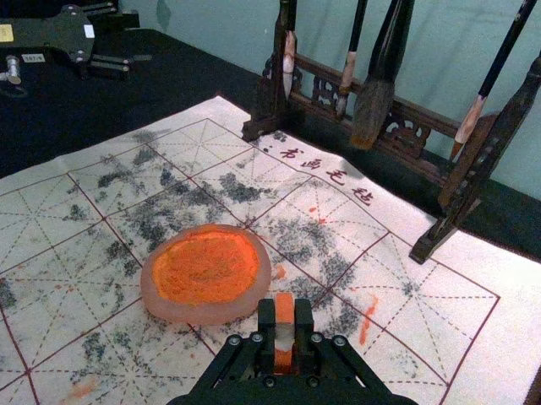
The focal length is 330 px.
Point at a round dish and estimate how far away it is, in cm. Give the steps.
Location: (218, 308)
Edge pixels: (141, 274), (270, 274)
Span in the image = 270 - 141 = 129 px
Physical span: about 10.3 cm
Distance from the camera = focal length * physical span / span in the image = 330 * 10.3 / 129 = 26.3 cm
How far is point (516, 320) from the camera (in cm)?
25.0
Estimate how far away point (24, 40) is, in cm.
31.5
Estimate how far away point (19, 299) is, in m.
0.259
